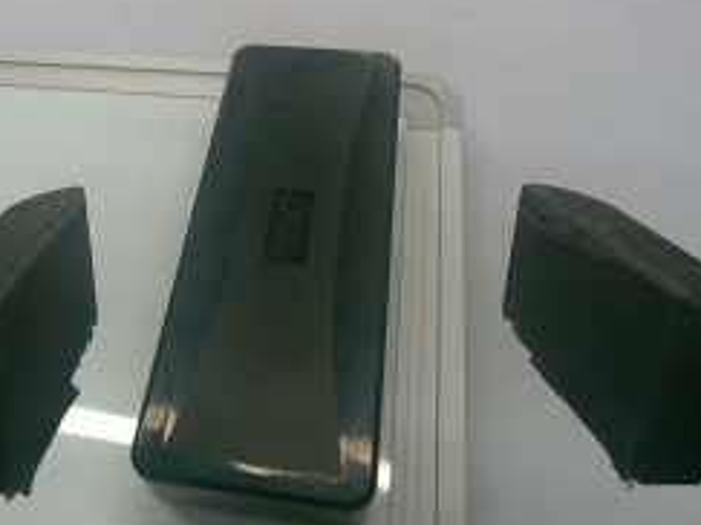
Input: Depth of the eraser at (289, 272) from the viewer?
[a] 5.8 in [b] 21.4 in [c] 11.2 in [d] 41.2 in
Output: a
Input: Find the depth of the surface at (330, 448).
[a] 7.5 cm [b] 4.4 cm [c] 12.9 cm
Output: c
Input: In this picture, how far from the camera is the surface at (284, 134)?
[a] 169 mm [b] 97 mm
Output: a
